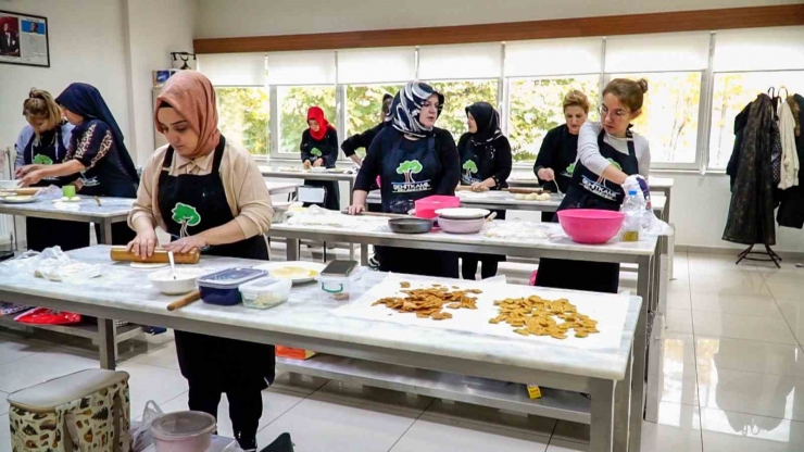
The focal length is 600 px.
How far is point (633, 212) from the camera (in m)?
2.367
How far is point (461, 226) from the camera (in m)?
2.576
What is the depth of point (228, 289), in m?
1.514
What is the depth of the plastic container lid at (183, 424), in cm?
169.2
